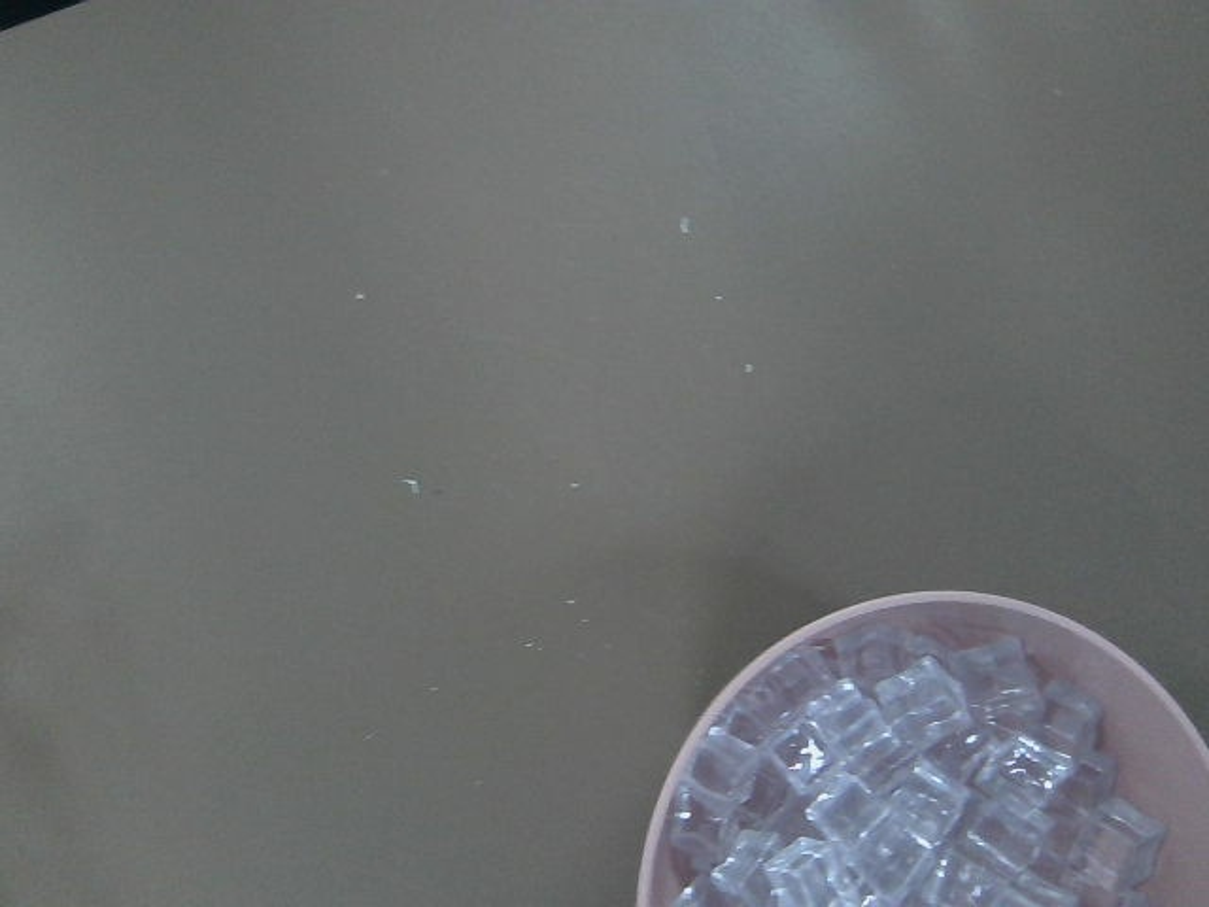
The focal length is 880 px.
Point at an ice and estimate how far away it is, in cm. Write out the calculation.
Location: (920, 700)
Edge pixels: (889, 721), (960, 686)
Span in the image = sqrt((960 - 889)^2 + (721 - 686)^2) = 79 px
Real span ≈ 2.9 cm
Distance = focal length * real span / span in the image = 880 * 2.9 / 79 = 32.3 cm
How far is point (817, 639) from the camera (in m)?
0.323
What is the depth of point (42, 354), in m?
0.377
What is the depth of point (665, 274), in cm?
39.6
